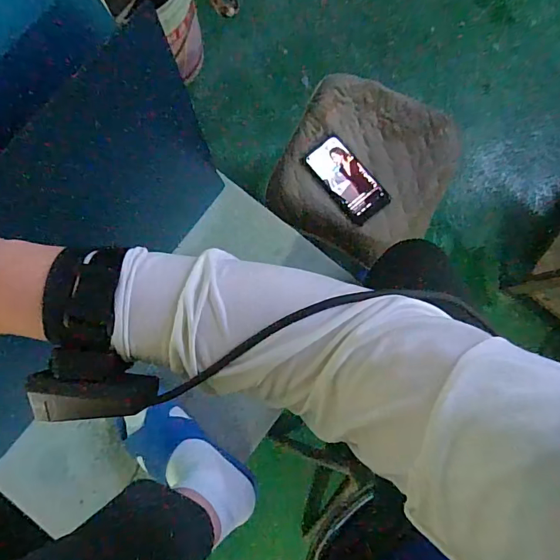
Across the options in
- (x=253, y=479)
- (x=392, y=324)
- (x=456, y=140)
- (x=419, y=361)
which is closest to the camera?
(x=419, y=361)

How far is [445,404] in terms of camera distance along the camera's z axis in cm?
18.5

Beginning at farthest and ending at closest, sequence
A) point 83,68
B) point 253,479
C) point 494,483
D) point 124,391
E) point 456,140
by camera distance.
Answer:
point 456,140
point 253,479
point 83,68
point 124,391
point 494,483

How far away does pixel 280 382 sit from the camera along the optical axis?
25.3cm

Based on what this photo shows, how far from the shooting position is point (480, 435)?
170 mm

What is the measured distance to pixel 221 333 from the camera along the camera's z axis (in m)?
0.24

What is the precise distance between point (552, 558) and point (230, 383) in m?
0.17

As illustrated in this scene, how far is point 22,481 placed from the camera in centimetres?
66.6

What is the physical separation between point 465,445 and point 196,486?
0.48 m

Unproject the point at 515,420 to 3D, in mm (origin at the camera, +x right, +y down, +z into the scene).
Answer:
(89, 53, 166)

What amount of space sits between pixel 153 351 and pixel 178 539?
1.093 feet

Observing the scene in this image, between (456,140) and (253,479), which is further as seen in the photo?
(456,140)

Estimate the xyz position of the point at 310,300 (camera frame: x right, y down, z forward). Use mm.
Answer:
(18, 12, 253)

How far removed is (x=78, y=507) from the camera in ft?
2.21

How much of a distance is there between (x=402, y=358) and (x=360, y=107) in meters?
0.72

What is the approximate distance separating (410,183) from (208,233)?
15.32 inches

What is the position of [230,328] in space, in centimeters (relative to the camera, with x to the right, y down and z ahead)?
(-2.8, 2.7, 24.4)

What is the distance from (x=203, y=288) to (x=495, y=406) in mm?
156

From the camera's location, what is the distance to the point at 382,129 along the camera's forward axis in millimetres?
830

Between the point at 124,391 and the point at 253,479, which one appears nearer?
the point at 124,391

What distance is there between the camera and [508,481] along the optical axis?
0.16 metres

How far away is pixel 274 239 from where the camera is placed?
2.341 feet

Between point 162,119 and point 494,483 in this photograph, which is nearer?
point 494,483
